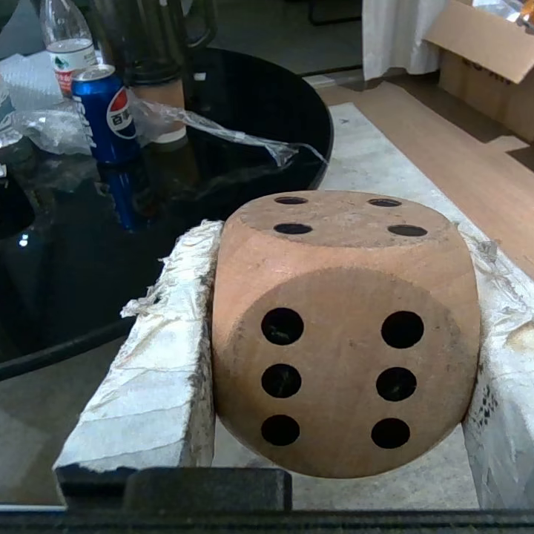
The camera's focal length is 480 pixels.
Q1. Determine whether the blue can at (99, 93) is narrower than 0.1 m. True or false?
A1. true

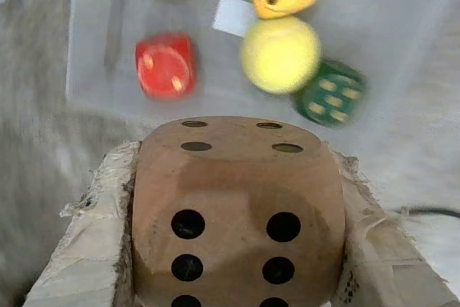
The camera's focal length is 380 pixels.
Q2. Determine whether the red die at (166, 68) is narrower than 0.07 m. True or false?
A2. true

